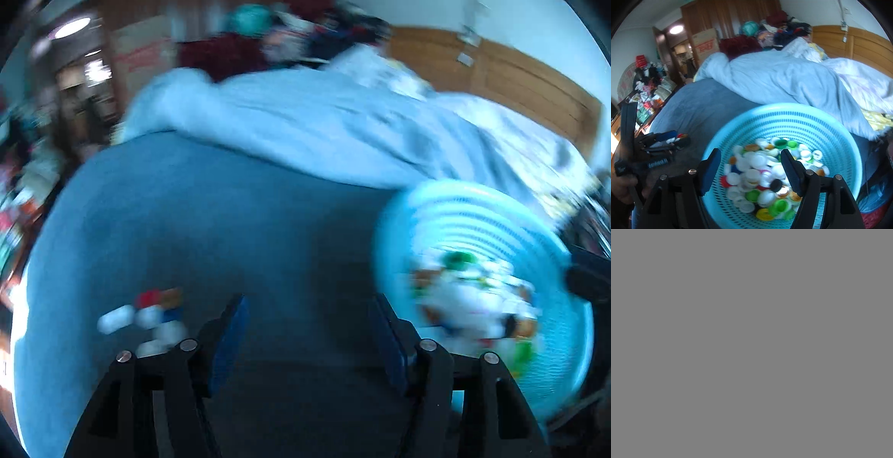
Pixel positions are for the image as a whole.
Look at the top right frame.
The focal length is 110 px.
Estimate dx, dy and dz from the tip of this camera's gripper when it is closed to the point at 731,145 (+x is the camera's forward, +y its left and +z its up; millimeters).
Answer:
(163, 50, -28)

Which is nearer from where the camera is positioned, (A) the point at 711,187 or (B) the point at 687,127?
(A) the point at 711,187

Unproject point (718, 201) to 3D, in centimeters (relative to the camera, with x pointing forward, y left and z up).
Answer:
(16.1, 6.0, -15.0)

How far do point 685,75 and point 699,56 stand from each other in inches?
107.43

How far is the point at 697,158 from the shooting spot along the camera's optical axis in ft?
1.132

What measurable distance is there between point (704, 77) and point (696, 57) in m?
0.642

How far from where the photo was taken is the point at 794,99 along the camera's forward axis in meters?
0.442

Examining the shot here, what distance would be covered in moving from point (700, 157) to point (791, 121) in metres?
0.330

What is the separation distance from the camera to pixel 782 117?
12.51 inches

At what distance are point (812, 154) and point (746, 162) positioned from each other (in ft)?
0.589

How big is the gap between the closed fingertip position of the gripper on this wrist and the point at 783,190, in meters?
0.135

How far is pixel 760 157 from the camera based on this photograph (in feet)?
0.805

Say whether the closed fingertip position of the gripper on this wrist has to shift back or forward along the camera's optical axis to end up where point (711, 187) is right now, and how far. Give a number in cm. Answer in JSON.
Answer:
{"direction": "forward", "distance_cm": 4.8}

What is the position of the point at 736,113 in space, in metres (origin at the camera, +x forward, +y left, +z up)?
(0.517, 0.065, 0.038)

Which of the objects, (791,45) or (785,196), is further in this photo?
(791,45)

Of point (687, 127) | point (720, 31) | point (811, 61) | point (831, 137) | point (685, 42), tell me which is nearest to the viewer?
point (831, 137)

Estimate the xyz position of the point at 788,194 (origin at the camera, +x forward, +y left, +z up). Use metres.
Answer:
(0.177, -0.079, -0.148)

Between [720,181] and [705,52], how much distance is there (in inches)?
71.14

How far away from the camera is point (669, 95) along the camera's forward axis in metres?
1.501

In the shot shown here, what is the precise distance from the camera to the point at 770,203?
0.573 feet

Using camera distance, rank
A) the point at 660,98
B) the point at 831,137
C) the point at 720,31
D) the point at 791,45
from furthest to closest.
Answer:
the point at 720,31 → the point at 660,98 → the point at 791,45 → the point at 831,137

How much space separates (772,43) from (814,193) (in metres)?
1.731

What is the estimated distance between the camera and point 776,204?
0.168m

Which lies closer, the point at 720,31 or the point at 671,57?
the point at 720,31

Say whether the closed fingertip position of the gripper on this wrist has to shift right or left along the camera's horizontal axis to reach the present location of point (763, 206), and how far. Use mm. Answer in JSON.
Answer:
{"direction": "right", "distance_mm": 27}

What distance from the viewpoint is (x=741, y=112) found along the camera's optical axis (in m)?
0.520

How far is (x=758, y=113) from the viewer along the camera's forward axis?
31.6cm
